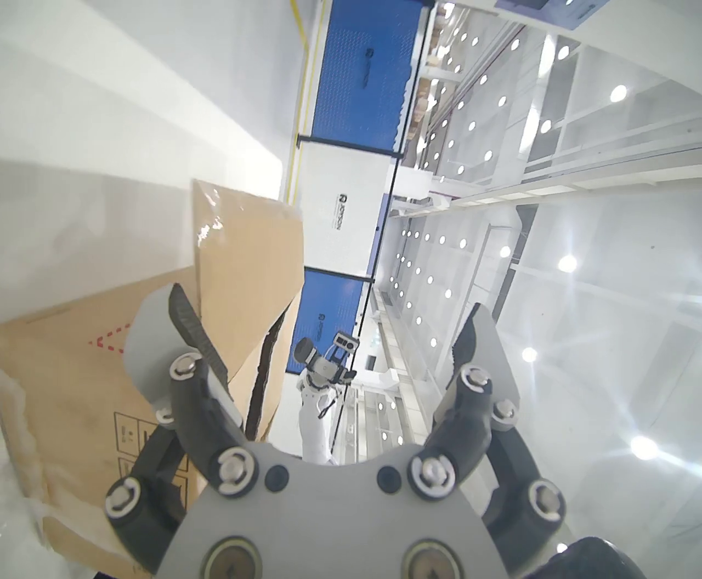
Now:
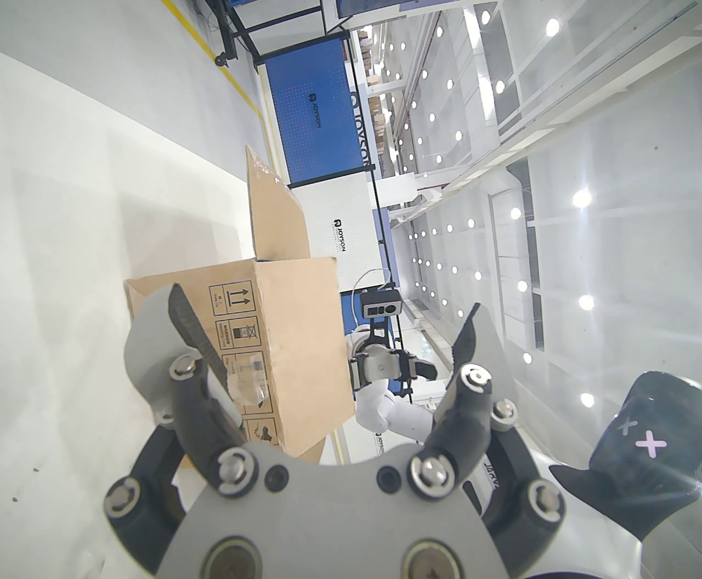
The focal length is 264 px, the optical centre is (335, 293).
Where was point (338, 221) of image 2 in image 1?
[343, 197]
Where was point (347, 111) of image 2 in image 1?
[396, 83]
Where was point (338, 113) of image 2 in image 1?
[386, 81]
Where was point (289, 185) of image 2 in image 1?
[308, 138]
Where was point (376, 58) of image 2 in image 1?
[444, 40]
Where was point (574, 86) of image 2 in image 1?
[612, 159]
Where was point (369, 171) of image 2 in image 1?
[396, 158]
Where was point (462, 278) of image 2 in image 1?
[433, 289]
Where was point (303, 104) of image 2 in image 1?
[356, 56]
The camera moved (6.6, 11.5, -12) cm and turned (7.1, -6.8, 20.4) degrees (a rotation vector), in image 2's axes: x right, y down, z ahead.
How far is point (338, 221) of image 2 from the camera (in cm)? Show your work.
In image 1: (343, 197)
Lens distortion: small
With the camera's turn undone = (343, 197) rotated by (-7.1, 6.8, -20.4) degrees = (346, 229)
Shift in x = 346 - 338 = 8 px, too small to triangulate
Estimated depth ≈ 312.1 cm
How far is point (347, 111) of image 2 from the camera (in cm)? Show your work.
In image 1: (396, 83)
Lens distortion: too large to triangulate
Estimated depth ≈ 290.2 cm
